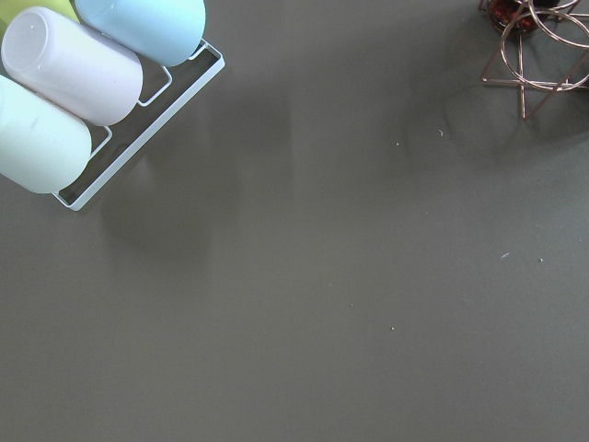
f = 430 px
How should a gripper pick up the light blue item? Grip it gently around its sides and lift it clear of the rack without knocking its neighbours.
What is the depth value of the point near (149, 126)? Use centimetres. 45.2
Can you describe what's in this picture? A dark grey surface seen from above, with pastel cups lying in a white rack at the upper left and a copper-coloured wire stand at the upper right.
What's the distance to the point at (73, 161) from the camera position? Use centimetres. 35.1
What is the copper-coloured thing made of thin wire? It is a wire stand or holder with round loops.
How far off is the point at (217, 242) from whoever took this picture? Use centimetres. 42.4
